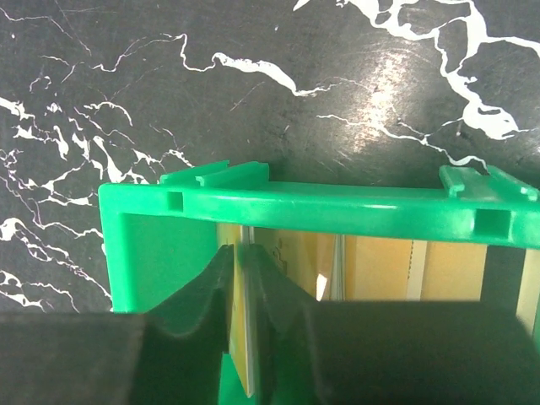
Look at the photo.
the depth at the point at (439, 115)? Measure in cm. Format: JSON
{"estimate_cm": 15.8}
Depth to the point at (348, 83), please. Measure in cm. Format: JSON
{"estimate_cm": 16.9}
is the point at (293, 89) nearer to camera compared to the point at (159, 385)
Format: JSON
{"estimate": false}
